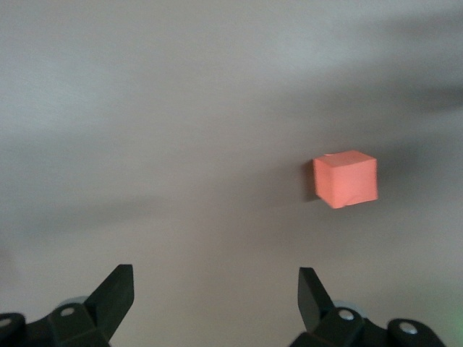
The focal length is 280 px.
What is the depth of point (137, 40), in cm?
34.6
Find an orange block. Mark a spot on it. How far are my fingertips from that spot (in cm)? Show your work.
Where the fingertips would meet: pixel (216, 282), depth ≈ 16.4 cm
Orange block: pixel (346, 181), depth ≈ 36.7 cm
Ahead = object depth − fingertip depth = 36.7 − 16.4 = 20.3 cm
Right of the fingertips ≈ 15.8 cm
Down from the fingertips ≈ -5.6 cm
Total distance = √(ahead² + right² + down²) = √(20.3² + 15.8² + (-5.6)²) = 26.3 cm
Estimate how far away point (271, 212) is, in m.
0.431
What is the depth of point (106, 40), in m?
0.342
